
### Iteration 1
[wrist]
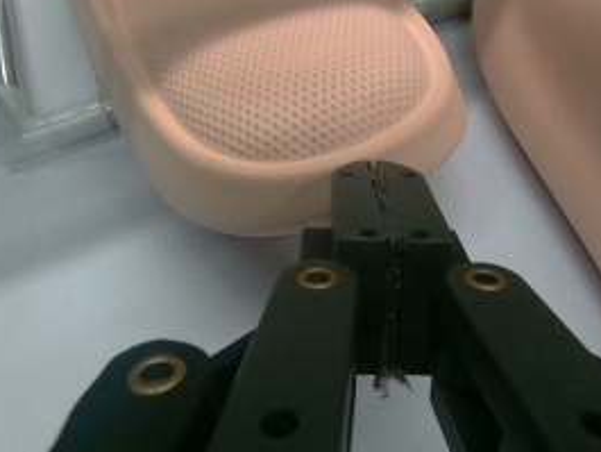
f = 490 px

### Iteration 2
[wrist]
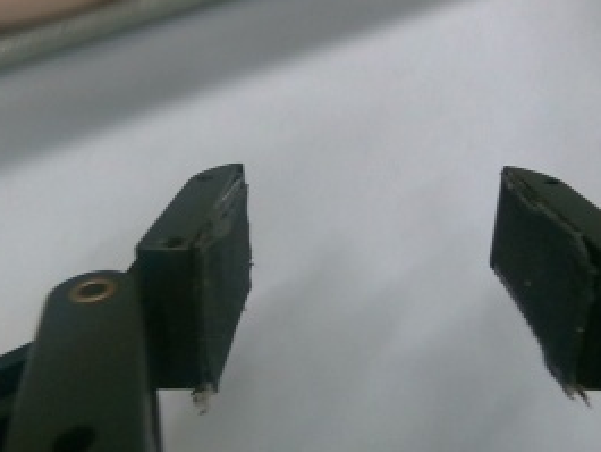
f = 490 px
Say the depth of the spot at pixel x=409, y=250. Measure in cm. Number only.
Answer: 14
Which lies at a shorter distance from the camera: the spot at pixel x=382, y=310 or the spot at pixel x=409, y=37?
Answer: spot at pixel x=382, y=310
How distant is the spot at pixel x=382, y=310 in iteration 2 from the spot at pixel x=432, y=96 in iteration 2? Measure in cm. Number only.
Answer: 8
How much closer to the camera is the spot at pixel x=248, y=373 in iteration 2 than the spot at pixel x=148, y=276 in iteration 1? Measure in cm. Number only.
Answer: 2
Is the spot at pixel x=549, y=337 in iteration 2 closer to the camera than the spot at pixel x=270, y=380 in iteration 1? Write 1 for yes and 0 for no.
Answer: 0
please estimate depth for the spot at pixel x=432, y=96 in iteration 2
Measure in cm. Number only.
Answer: 17
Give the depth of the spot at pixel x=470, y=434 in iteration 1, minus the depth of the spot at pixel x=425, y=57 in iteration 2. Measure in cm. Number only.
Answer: -11
